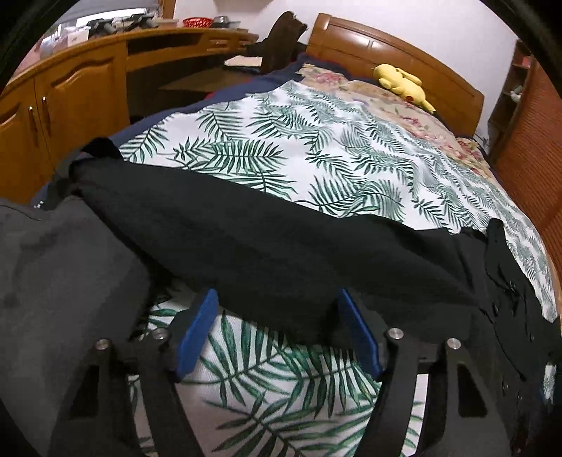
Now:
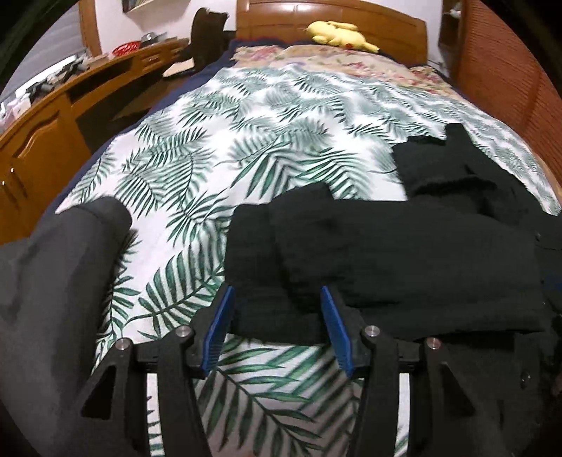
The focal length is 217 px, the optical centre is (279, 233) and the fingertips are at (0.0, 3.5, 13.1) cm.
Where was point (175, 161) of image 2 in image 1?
[243, 175]
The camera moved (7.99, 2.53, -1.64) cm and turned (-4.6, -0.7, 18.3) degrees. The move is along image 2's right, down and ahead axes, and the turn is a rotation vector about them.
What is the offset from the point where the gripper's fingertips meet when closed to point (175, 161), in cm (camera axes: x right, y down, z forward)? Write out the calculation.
Match in image 1: (243, 175)
Lens distortion: too large to triangulate
Depth by eye ≈ 26.0 cm
Right of the camera ≈ -14.2 cm
Down from the camera ≈ -9.8 cm
From the fingertips = (right, down, depth) − fingertips = (-14.2, -9.8, 26.0) − (0.0, 3.5, 13.1) = (-14.2, -13.3, 12.9) cm
Between the fingers? no
